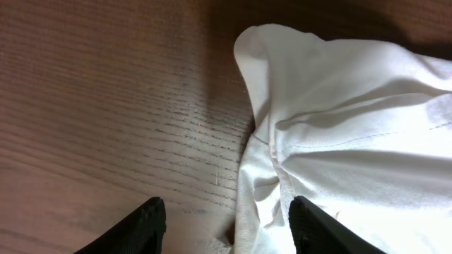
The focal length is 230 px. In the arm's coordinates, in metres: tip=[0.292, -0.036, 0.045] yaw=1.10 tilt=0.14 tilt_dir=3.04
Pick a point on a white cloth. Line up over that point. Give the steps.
White cloth: at (349, 148)
Spot straight below the gripper: (231, 151)
Gap right in the picture ≈ 0.069 m
Gap up in the picture ≈ 0.009 m
Picture right, in the arm's axes = (cos(yaw), sin(yaw)) = (cos(1.10), sin(1.10)) = (0.454, 0.891)
Picture up, in the arm's axes = (-sin(yaw), cos(yaw)) = (-0.891, 0.454)
Move = gap right * picture right + gap up * picture up = 0.069 * (0.454, 0.891) + 0.009 * (-0.891, 0.454) = (0.023, 0.066) m
New position = tip + move = (0.292, -0.036) + (0.023, 0.066) = (0.315, 0.030) m
Distance to move = sqrt(0.023^2 + 0.066^2) = 0.070 m
Lined up before moving (within 0.02 m)? 0.070 >= 0.02, so no
